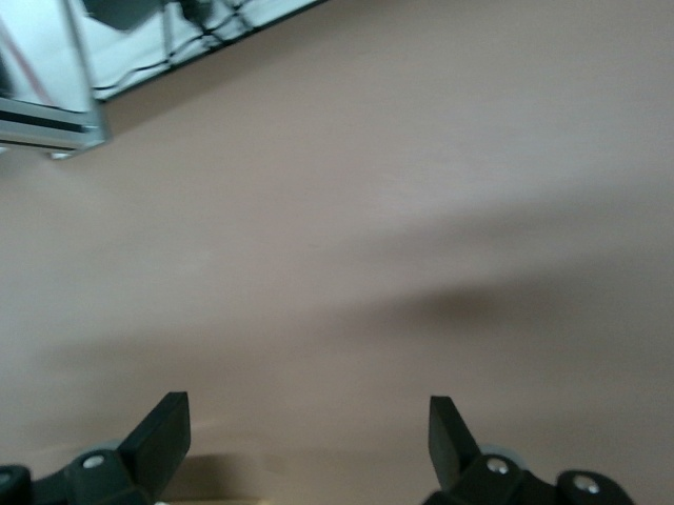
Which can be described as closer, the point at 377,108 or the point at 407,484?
the point at 377,108

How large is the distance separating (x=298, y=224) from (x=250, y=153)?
3.53 inches

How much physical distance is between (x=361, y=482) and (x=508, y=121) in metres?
0.38

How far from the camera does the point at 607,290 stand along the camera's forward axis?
330mm

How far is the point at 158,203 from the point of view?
1.519 ft

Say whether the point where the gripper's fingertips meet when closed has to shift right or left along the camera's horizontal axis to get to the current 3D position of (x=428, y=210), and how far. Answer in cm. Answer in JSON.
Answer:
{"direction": "right", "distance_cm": 9.0}

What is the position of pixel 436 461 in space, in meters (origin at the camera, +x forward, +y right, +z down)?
(0.138, 0.033, 0.070)

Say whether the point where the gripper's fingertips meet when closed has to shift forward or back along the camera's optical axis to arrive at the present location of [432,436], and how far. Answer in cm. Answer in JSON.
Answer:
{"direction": "back", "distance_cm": 2.1}

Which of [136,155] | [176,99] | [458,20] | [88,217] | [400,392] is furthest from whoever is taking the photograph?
[88,217]

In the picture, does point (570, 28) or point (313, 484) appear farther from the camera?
point (313, 484)

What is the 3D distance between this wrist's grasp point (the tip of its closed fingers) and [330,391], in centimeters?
27.4

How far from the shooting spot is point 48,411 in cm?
58.0

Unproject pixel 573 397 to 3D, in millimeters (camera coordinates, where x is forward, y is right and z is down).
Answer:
(349, 202, 124)

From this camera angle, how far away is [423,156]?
1.188ft

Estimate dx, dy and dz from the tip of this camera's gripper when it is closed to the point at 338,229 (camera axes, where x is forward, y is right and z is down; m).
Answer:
(0.233, 0.010, -0.083)

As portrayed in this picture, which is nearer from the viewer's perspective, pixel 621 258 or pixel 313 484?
pixel 621 258

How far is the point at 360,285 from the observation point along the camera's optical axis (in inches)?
15.66

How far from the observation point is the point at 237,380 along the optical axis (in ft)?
1.51

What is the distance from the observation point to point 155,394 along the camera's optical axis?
19.93 inches

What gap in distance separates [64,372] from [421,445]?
0.49 meters

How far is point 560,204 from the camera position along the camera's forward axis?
33.2 centimetres

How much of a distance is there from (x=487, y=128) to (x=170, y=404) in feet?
1.04

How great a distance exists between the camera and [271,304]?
0.43 m

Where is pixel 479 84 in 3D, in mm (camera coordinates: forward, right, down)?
(339, 117, -142)

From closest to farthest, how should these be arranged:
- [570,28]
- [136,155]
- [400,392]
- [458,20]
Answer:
[570,28] < [458,20] < [400,392] < [136,155]

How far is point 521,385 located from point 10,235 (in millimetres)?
662

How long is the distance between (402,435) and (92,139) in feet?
1.55
